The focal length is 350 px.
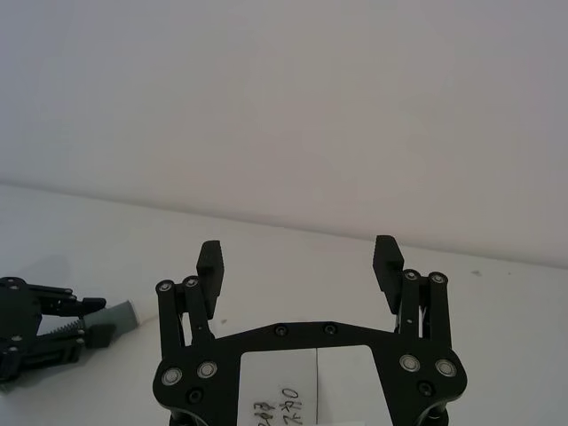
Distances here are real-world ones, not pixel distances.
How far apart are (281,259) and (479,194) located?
237 mm

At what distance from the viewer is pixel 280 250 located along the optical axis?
375mm

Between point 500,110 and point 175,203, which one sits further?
point 175,203

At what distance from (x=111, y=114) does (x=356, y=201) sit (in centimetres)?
33.0

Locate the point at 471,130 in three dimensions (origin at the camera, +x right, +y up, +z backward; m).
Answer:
(0.195, 0.086, -0.362)

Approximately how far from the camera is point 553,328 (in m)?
0.32

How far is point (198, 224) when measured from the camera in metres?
0.42

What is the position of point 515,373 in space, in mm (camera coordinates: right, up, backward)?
(183, -128, -275)

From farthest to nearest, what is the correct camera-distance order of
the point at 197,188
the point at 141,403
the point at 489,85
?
the point at 197,188 > the point at 489,85 > the point at 141,403

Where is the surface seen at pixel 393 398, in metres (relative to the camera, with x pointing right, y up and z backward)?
(0.030, -0.052, -0.096)

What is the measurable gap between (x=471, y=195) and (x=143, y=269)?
0.36 metres

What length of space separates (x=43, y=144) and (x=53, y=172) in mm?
43

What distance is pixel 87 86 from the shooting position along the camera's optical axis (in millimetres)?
429

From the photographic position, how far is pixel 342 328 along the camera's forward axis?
0.382ft

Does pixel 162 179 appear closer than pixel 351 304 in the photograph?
No

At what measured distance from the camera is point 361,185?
0.42m

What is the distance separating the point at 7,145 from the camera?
0.50 metres

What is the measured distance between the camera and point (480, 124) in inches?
14.08

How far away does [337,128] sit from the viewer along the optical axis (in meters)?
0.39

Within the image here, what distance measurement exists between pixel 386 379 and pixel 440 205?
0.35 m

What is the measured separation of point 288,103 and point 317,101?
0.105ft

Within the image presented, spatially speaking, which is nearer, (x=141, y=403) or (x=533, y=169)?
(x=141, y=403)

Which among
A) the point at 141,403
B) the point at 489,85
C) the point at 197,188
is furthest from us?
the point at 197,188
